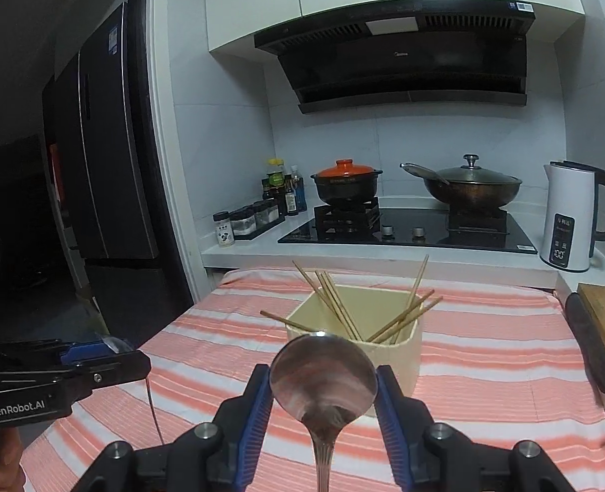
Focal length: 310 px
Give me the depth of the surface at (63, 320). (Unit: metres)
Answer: It's 2.489 m away.
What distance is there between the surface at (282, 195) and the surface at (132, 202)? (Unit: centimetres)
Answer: Roughly 61.3 cm in a straight line.
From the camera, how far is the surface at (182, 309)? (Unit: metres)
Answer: About 1.034 m.
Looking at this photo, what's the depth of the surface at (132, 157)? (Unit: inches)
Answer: Close to 36.4 in.
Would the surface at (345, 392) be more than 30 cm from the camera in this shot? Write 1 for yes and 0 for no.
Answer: 0
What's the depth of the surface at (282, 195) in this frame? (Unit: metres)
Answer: Close to 1.299 m.
